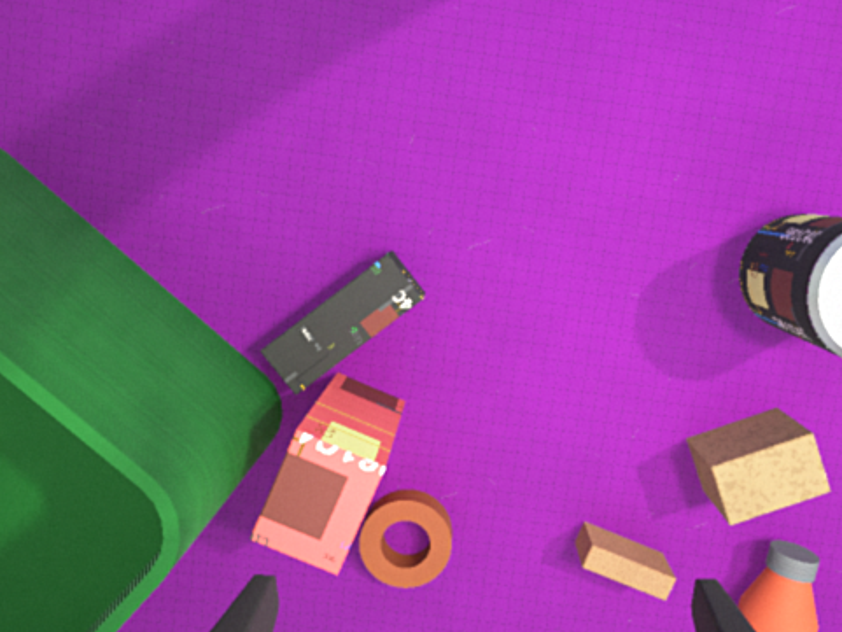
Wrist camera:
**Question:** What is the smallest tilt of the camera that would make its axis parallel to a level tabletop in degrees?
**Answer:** About 80 deg

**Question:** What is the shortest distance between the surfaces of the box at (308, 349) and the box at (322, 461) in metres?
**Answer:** About 0.007 m

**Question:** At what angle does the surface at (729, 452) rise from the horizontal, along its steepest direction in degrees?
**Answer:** About 89 deg

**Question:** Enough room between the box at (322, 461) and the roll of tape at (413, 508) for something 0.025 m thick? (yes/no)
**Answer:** No

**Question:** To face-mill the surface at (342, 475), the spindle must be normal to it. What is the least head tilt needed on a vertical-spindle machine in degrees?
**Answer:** About 0 deg

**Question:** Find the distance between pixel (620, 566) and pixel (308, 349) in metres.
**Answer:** About 0.233 m

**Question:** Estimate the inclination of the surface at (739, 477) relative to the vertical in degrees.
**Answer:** About 90 deg

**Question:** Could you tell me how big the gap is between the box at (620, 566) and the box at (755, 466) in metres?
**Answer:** About 0.050 m

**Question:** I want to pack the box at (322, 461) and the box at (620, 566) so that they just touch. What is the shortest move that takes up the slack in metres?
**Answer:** About 0.140 m

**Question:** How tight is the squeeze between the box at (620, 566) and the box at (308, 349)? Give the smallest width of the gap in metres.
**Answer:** About 0.184 m

